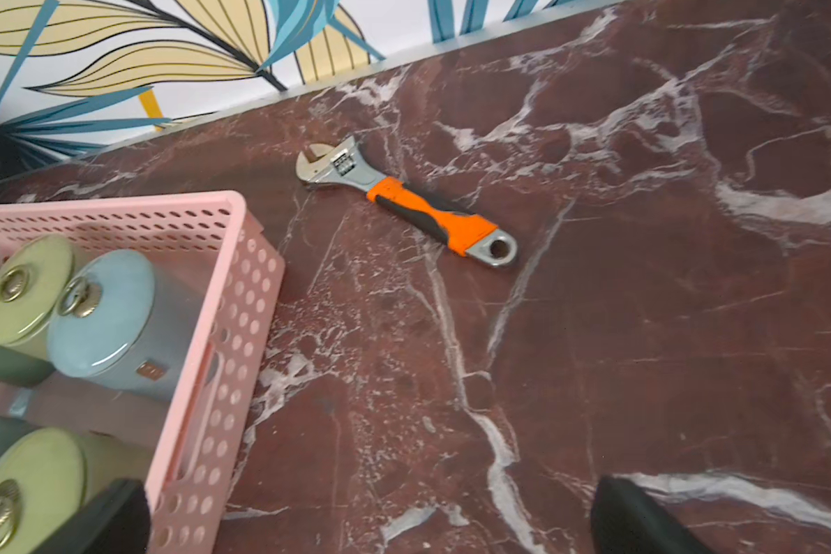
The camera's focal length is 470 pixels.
Q1. Which edge of the yellow-green canister at (x=54, y=471), right or left as the camera sees it, should a person grab to hold it at the end farthest from the gripper?
A1. Left.

Q2. Pushing it toward the image centre, which direction does the pale green tea canister at (x=26, y=287) go: left or right?
A2. Right.

